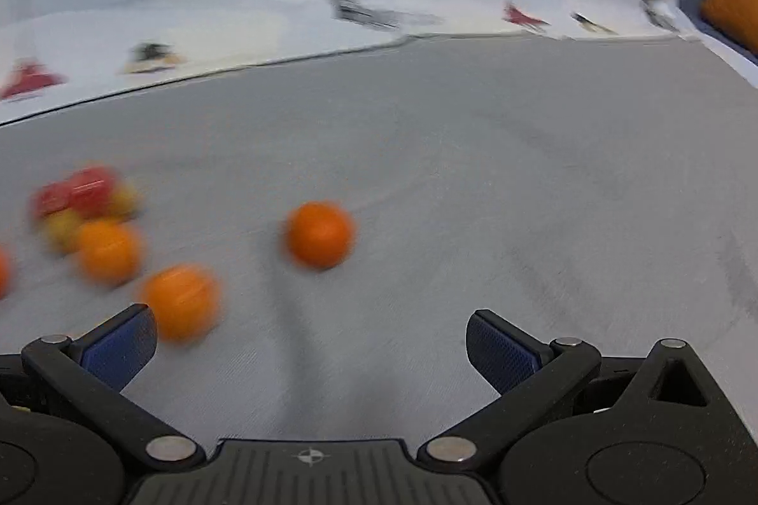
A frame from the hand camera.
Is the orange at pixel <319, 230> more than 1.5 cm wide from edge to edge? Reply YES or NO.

YES

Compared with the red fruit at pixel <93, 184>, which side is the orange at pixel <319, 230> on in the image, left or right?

Right

